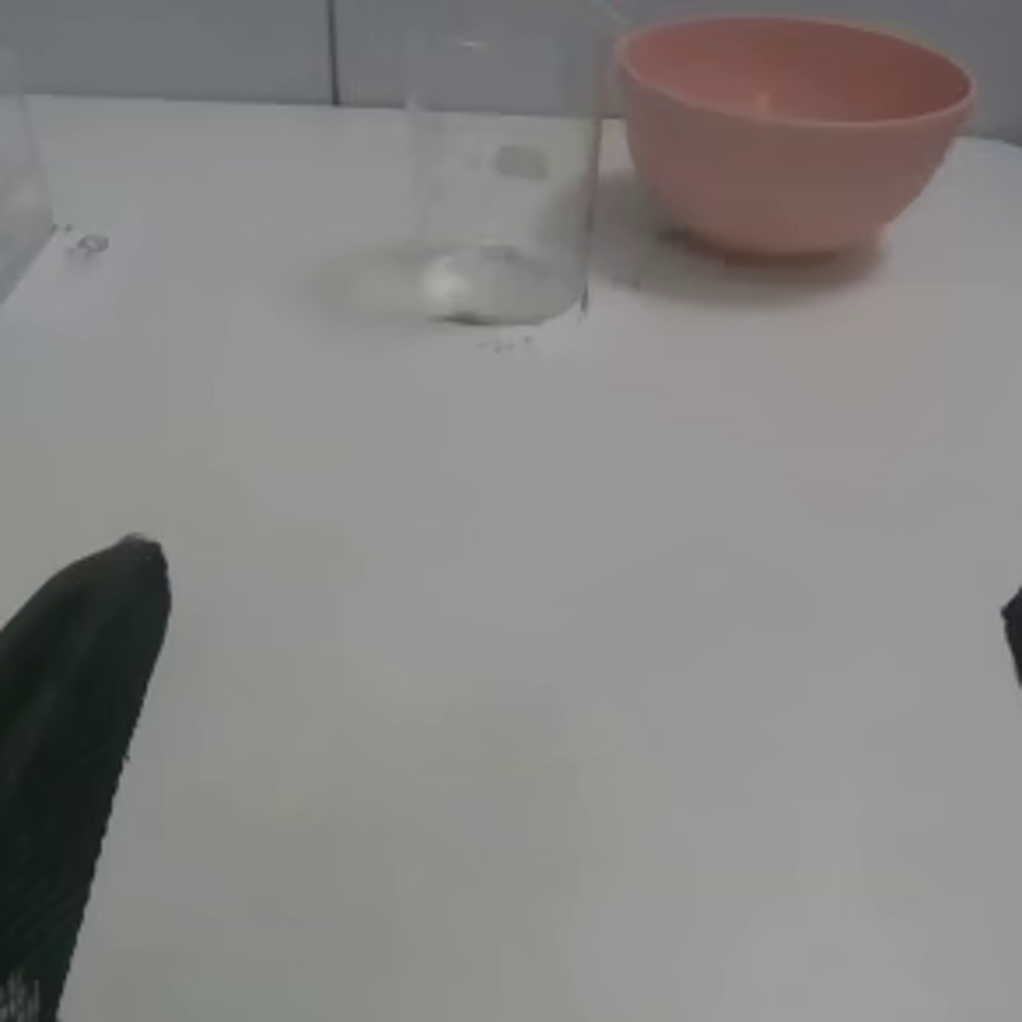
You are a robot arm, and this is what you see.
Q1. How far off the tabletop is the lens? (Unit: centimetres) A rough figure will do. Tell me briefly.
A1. The lens's height over the tabletop is 22 centimetres.

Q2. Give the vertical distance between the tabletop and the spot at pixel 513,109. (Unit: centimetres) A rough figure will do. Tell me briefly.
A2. Relative to the tabletop, the height of the spot at pixel 513,109 is 8 centimetres.

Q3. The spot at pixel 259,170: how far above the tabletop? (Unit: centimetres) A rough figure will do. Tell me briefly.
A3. Relative to the tabletop, the height of the spot at pixel 259,170 is 0 centimetres.

